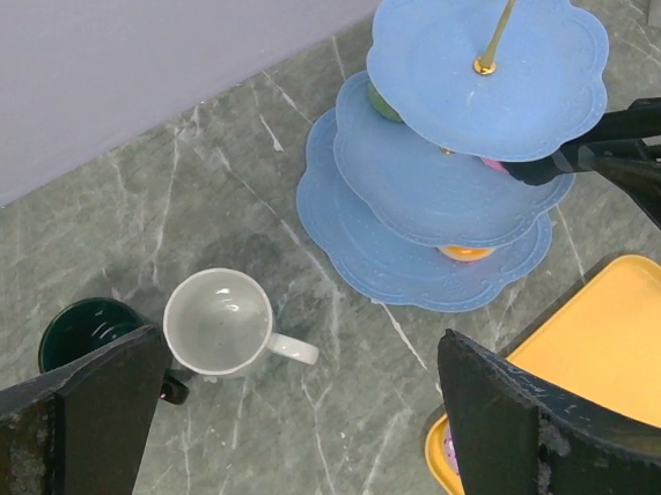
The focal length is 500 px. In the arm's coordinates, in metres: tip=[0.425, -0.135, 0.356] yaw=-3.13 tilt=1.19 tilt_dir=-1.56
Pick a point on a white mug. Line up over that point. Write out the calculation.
White mug: pixel (220, 335)
Going straight down, the gripper lands at: (312, 404)
Gap right in the image ≈ -0.086 m
Gap up in the image ≈ 0.060 m
Image right, in the arm's axes = (cos(yaw), sin(yaw)) = (cos(-3.13), sin(-3.13)) = (-1.000, -0.012)
Image up, in the arm's axes = (-sin(yaw), cos(yaw)) = (0.012, -1.000)
Move = gap right · image right + gap up · image up = -0.086 · (-1.000, -0.012) + 0.060 · (0.012, -1.000) = (0.087, -0.059) m
Target = tip + move = (0.425, -0.135) + (0.087, -0.059) = (0.512, -0.194) m
Distance to move = √(0.087² + (-0.059)²) = 0.105 m
Lined up already (within 0.02 m)? 0.105 ≥ 0.02, so no
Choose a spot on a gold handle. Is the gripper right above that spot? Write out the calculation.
Gold handle: pixel (485, 64)
Going straight down, the gripper lands at: (312, 404)
Gap right in the image ≈ 0.114 m
Gap up in the image ≈ 0.206 m
Image right, in the arm's axes = (cos(yaw), sin(yaw)) = (cos(-3.13), sin(-3.13)) = (-1.000, -0.012)
Image up, in the arm's axes = (-sin(yaw), cos(yaw)) = (0.012, -1.000)
Move = gap right · image right + gap up · image up = 0.114 · (-1.000, -0.012) + 0.206 · (0.012, -1.000) = (-0.112, -0.207) m
Target = tip + move = (0.425, -0.135) + (-0.112, -0.207) = (0.313, -0.342) m
Distance to move = √((-0.112)² + (-0.207)²) = 0.235 m
Lined up (within 0.02 m)? 0.235 ≥ 0.02, so no
